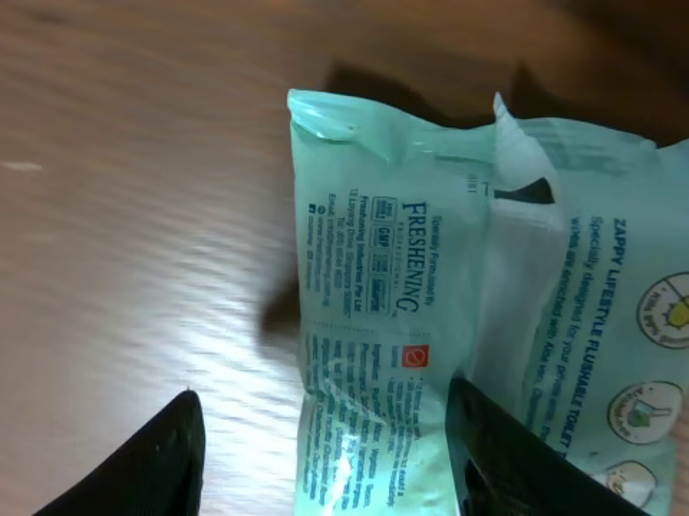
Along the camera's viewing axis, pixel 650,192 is 9.4 centimetres out.
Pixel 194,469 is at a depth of 8.9 centimetres.
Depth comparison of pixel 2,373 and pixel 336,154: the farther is pixel 2,373.
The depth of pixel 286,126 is 10.4 centimetres.
